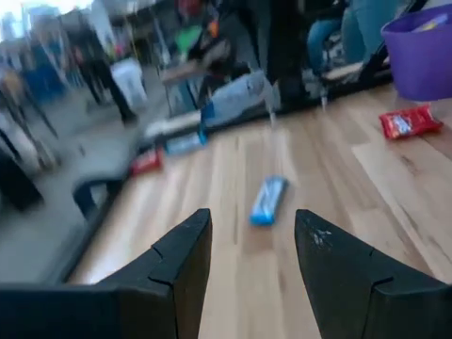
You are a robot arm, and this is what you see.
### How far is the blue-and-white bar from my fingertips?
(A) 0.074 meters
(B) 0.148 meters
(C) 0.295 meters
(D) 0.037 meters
C

